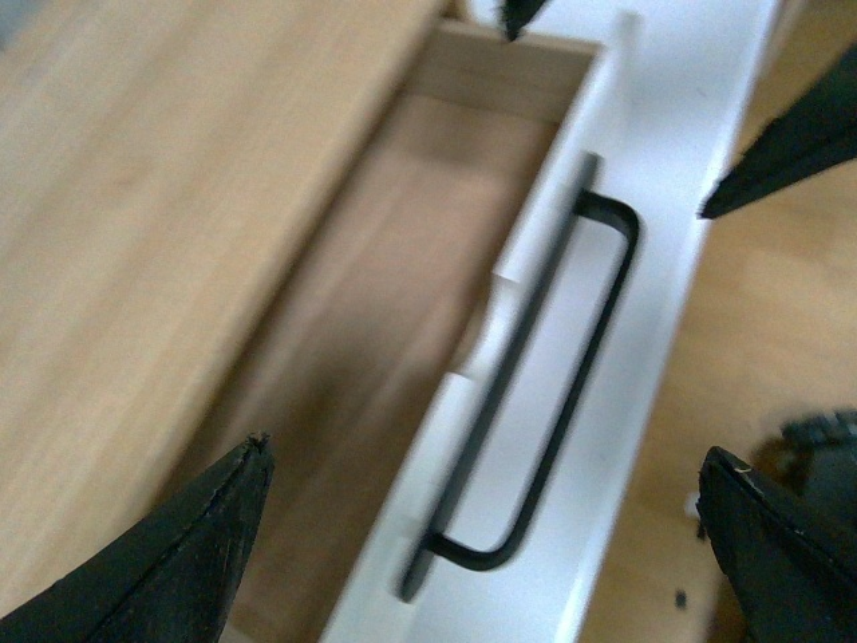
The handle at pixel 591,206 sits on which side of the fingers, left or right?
right
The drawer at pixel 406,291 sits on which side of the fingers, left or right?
left
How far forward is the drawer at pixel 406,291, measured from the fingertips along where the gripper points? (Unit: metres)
around 0.191 metres
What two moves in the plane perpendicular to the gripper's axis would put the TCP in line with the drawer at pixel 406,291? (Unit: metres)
0.021 metres to the left, 0.061 metres down
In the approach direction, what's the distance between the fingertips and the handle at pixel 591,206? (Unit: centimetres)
around 16.5 centimetres
